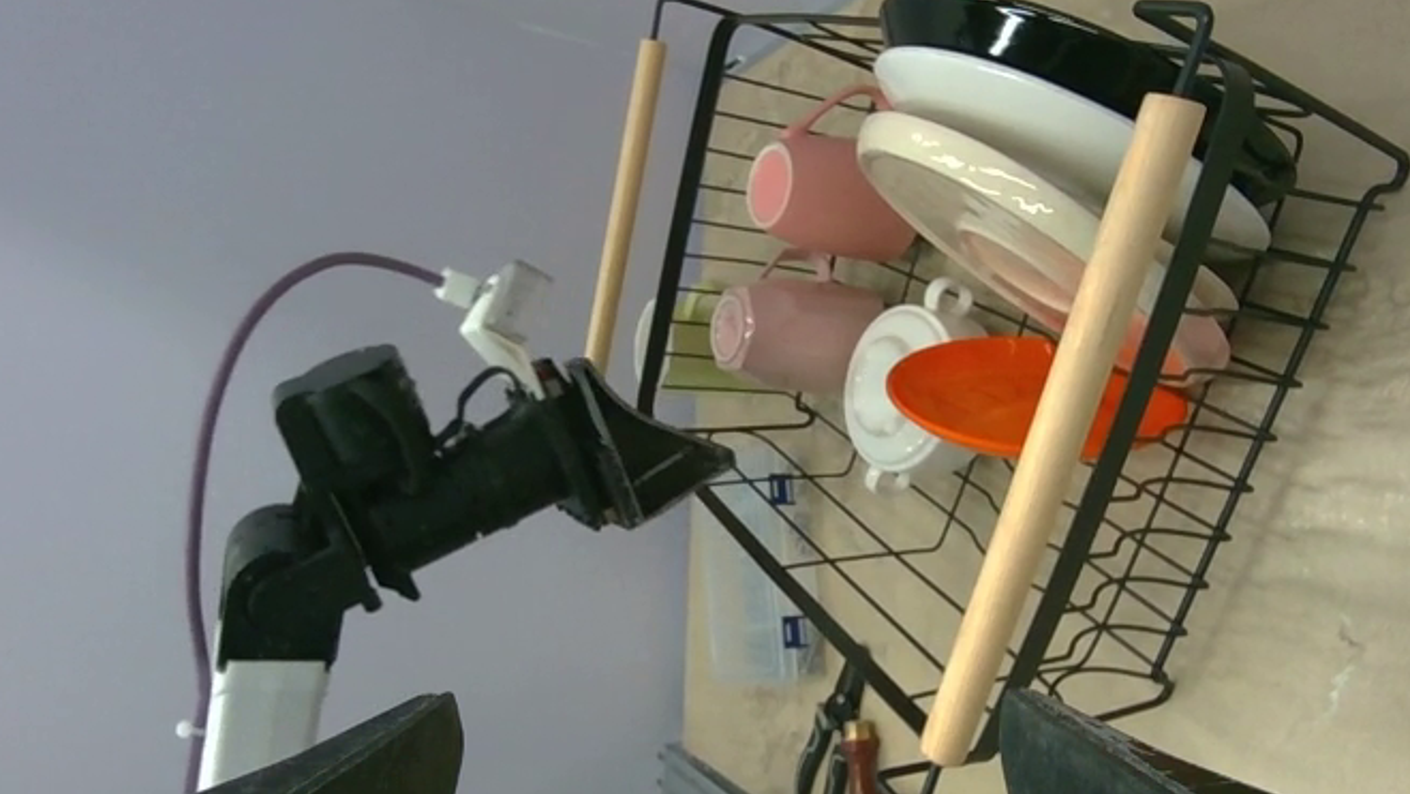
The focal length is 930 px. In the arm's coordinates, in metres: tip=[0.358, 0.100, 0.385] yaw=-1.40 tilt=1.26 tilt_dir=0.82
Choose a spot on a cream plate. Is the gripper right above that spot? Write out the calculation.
Cream plate: at (1058, 131)
Spot straight below the gripper: right of the image
Offset right in the image ≈ -0.102 m
Offset up in the image ≈ 0.188 m
Image right, in the arm's axes = (cos(yaw), sin(yaw)) = (cos(-1.40), sin(-1.40)) = (0.170, -0.985)
Image up, in the arm's axes = (-sin(yaw), cos(yaw)) = (0.985, 0.170)
Move = offset right × image right + offset up × image up = -0.102 × (0.170, -0.985) + 0.188 × (0.985, 0.170) = (0.168, 0.132) m
New position = tip + move = (0.358, 0.100) + (0.168, 0.132) = (0.526, 0.232) m
Length of the move = √(0.168² + 0.132²) = 0.214 m
Lined up (within 0.02 m)? 0.214 ≥ 0.02, so no
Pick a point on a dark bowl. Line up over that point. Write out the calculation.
Dark bowl: at (1002, 28)
Spot straight below the gripper: right of the image
Offset right in the image ≈ -0.108 m
Offset up in the image ≈ 0.229 m
Image right, in the arm's axes = (cos(yaw), sin(yaw)) = (cos(-1.40), sin(-1.40)) = (0.170, -0.985)
Image up, in the arm's axes = (-sin(yaw), cos(yaw)) = (0.985, 0.170)
Move = offset right × image right + offset up × image up = -0.108 × (0.170, -0.985) + 0.229 × (0.985, 0.170) = (0.207, 0.145) m
New position = tip + move = (0.358, 0.100) + (0.207, 0.145) = (0.565, 0.245) m
Length of the move = √(0.207² + 0.145²) = 0.253 m
Lined up to begin with (within 0.02 m)? 0.253 ≥ 0.02, so no
